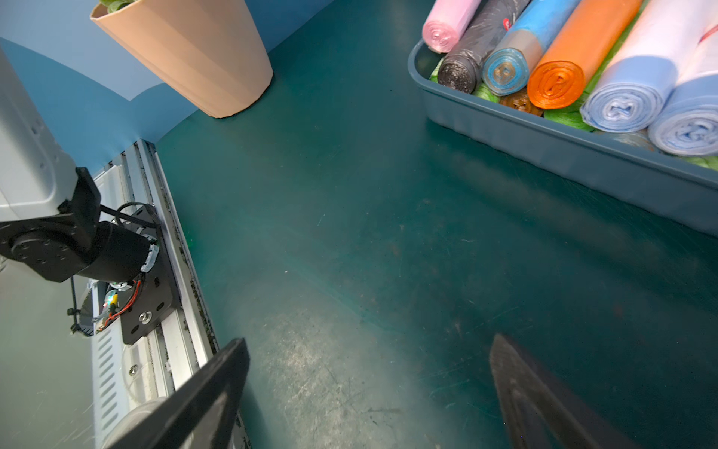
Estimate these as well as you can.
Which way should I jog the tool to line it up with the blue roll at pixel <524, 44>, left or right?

Right.

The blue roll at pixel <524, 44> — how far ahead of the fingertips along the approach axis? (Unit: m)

~0.210 metres.

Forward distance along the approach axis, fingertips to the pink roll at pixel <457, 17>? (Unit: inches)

~10.4 inches.

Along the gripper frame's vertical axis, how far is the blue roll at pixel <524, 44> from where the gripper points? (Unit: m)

Up by 0.116 metres.

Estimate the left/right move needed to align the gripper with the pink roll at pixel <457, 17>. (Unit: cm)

Right by 9.9 centimetres.

